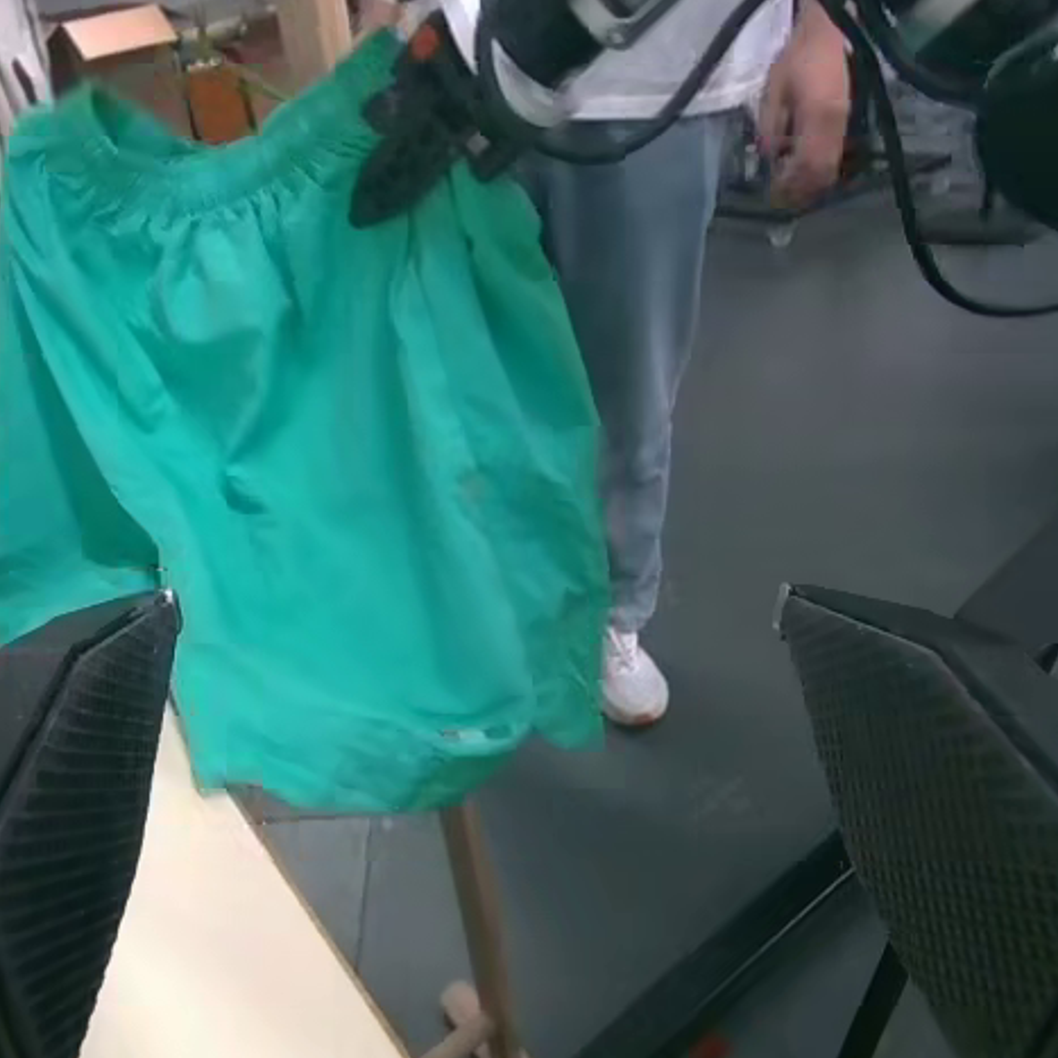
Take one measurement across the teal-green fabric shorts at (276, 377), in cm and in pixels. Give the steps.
Actual size ≈ 30.0 cm
Edges: (261, 129), (303, 811)
Size in the image = √((303 − 261)² + (811 − 129)²) = 683 px
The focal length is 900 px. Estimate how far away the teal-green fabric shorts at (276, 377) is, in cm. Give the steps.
Distance = focal length × actual size ÷ size in the image = 900 × 30.0 ÷ 683 = 39.5 cm
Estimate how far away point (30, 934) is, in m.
0.064
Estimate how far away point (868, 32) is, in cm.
32.0
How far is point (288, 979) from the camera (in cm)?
27.9
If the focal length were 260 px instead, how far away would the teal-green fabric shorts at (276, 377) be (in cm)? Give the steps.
Distance = focal length × actual size ÷ size in the image = 260 × 30.0 ÷ 683 = 11.4 cm
